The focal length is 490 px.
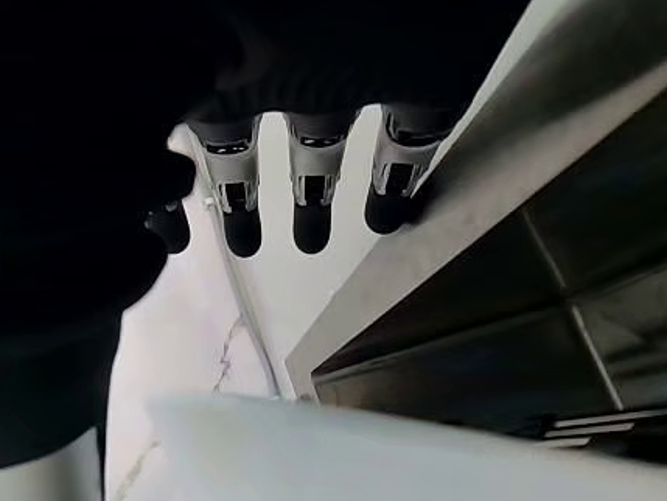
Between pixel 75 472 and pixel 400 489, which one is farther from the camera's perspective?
pixel 400 489

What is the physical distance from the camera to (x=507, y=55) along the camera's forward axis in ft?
0.395

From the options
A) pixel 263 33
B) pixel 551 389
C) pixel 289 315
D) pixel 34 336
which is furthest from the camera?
pixel 289 315

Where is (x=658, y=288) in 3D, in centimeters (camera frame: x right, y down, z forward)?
(6.3, 0.8, 10.6)

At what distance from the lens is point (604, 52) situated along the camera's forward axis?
93mm

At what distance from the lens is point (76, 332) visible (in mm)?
53

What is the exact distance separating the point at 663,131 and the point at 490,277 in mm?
52

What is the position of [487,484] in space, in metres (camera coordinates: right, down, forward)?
(0.026, 0.041, 0.086)

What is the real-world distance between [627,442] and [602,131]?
0.074 metres

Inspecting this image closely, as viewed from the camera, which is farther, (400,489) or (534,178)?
(534,178)

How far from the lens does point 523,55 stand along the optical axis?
0.115 m

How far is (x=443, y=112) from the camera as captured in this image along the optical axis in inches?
4.40

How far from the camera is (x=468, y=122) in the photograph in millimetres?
139

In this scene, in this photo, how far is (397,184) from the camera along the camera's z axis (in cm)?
14.6

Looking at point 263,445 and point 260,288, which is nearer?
point 263,445

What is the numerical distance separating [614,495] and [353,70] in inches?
3.14

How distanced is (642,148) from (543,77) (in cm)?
2.6

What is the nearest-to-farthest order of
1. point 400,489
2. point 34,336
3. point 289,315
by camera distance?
point 34,336
point 400,489
point 289,315

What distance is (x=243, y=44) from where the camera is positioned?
68 mm

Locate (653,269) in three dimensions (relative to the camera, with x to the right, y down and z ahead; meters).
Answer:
(0.063, 0.005, 0.108)

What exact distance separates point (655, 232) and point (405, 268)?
0.236 feet

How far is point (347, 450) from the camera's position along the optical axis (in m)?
0.090

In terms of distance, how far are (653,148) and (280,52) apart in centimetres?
6.2
